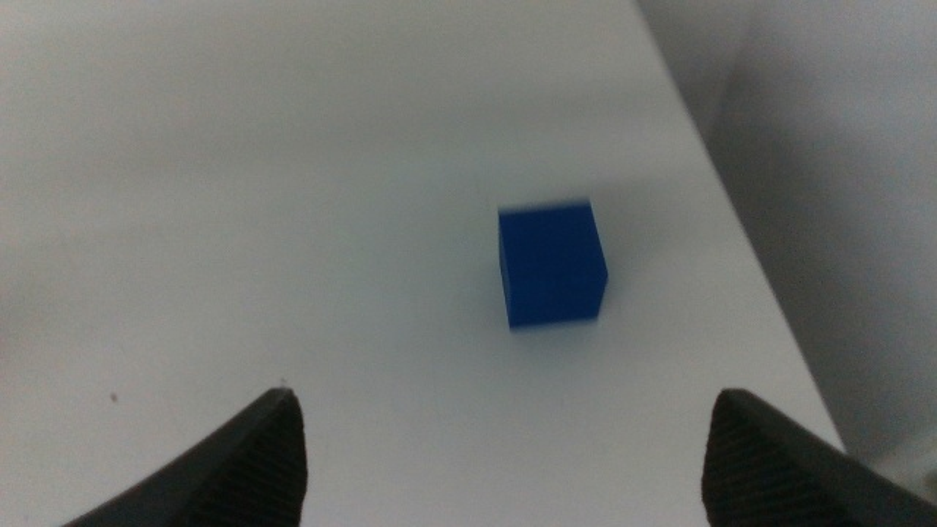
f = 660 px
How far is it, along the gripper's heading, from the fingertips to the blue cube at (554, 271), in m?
about 0.195 m
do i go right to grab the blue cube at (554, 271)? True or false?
true
